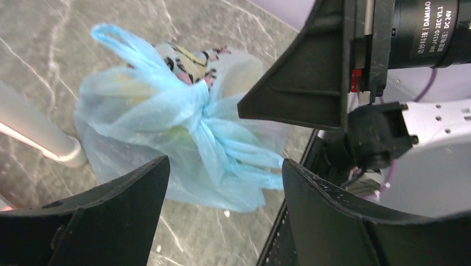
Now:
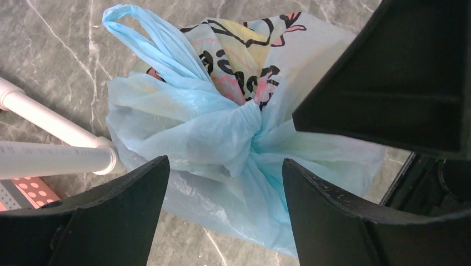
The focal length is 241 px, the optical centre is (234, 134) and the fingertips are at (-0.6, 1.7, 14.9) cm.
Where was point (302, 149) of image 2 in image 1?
[237, 119]
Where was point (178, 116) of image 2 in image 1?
[149, 93]
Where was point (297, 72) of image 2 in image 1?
[228, 71]
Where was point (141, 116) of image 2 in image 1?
[113, 103]
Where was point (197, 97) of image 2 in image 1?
[165, 79]
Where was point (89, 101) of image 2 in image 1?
[46, 108]
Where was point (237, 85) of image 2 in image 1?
[190, 80]
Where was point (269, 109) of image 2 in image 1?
[213, 90]
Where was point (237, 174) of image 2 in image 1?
[193, 130]
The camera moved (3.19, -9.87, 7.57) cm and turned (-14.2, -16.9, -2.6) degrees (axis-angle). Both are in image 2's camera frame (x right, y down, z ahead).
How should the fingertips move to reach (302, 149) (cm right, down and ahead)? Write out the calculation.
Match in image 1: (237, 119)
Lens distortion: small
With the camera's turn undone = (237, 119) rotated by (14.2, 16.9, 2.6) degrees = (315, 56)
Shift in y = 56 − 149 = -93 px
Pixels from centre = 56 − 134 = -78 px
Depth = (focal length × move down − pixels from centre × move ahead) ÷ shift = (241 × (-9.87) − (-78) × 7.57) ÷ (-93) = (-2378.67 − (-590.46)) ÷ (-93) = -1788.21 ÷ (-93) = 19.2 cm
Right of the camera = (x − centre x) × depth ÷ focal length = (302 − 234) × 19.2 ÷ 241 = 5.4 cm
Down from the camera = (y − centre y) × depth ÷ focal length = (149 − 134) × 19.2 ÷ 241 = 1.2 cm
Offset = (right, down, depth) − fingertips = (5.4, 1.2, 19.2) − (-0.6, 1.7, 14.9) = (6.0, -0.5, 4.3) cm
Between the fingers? no
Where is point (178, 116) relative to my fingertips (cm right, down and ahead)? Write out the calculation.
Match in image 1: (149, 93)
Lens distortion: small
With the camera's turn undone = (149, 93) rotated by (14.2, 16.9, 2.6) degrees = (224, 29)
Shift in y = 29 − 116 = -87 px
Pixels from centre = 29 − 134 = -105 px
Depth = (focal length × move down − pixels from centre × move ahead) ÷ shift = (241 × (-9.87) − (-105) × 7.57) ÷ (-87) = (-2378.67 − (-794.85)) ÷ (-87) = -1583.82 ÷ (-87) = 18.2 cm
Right of the camera = (x − centre x) × depth ÷ focal length = (178 − 234) × 18.2 ÷ 241 = -4.2 cm
Down from the camera = (y − centre y) × depth ÷ focal length = (116 − 134) × 18.2 ÷ 241 = -1.4 cm
Offset = (right, down, depth) − fingertips = (-4.2, -1.4, 18.2) − (-0.6, 1.7, 14.9) = (-3.6, -3.1, 3.3) cm
Between the fingers? no
